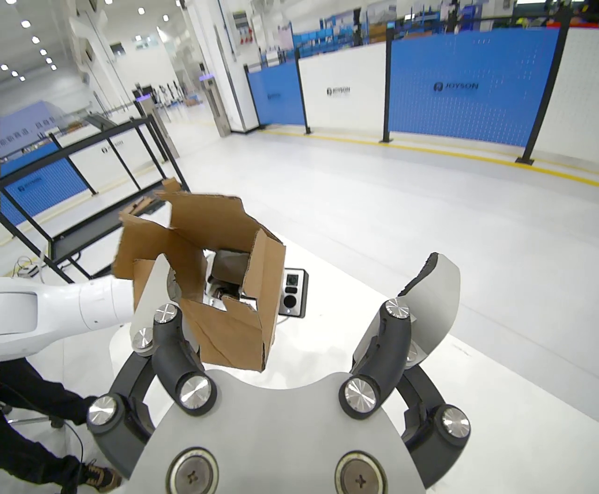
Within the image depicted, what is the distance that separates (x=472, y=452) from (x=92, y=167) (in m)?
4.378

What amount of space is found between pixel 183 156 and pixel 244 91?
1.606 meters

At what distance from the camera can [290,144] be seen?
3.299 meters

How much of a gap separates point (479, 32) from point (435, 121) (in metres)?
0.778

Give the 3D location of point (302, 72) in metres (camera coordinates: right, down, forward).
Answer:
(0.265, -2.362, 2.999)

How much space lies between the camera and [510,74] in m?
1.545

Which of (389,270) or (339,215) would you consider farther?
(339,215)

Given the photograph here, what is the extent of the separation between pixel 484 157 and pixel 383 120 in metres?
1.155

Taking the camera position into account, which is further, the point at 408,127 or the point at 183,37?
the point at 183,37

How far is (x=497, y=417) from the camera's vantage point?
311 millimetres

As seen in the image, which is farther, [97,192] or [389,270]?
[97,192]

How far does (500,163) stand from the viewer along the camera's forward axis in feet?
5.980

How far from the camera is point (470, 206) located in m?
1.524

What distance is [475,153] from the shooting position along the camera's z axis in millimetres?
2018

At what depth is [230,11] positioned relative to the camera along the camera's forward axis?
10.281 ft

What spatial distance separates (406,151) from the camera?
2.346 meters

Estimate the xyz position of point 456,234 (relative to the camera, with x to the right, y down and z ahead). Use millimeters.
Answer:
(1111, -56, 1374)

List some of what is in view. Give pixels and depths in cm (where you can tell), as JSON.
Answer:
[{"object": "carton", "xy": [233, 323]}, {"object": "table", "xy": [337, 318], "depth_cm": 50.8}]
